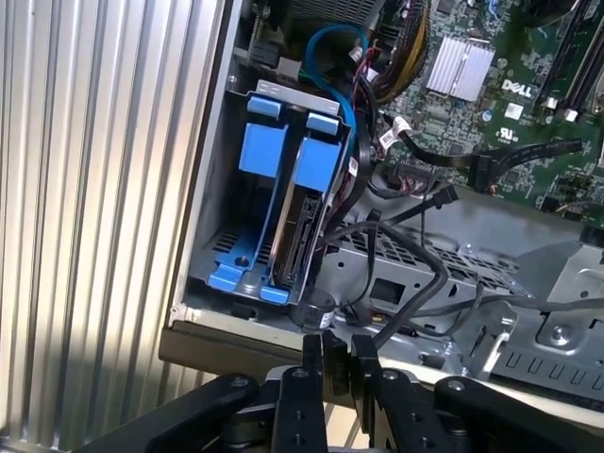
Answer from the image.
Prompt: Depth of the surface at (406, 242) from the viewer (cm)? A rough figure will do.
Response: 33 cm

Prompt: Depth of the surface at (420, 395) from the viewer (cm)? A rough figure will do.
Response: 10 cm

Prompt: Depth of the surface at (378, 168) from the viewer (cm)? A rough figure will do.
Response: 34 cm

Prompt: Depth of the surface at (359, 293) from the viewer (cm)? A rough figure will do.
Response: 28 cm

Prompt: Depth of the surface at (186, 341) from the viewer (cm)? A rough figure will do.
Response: 22 cm

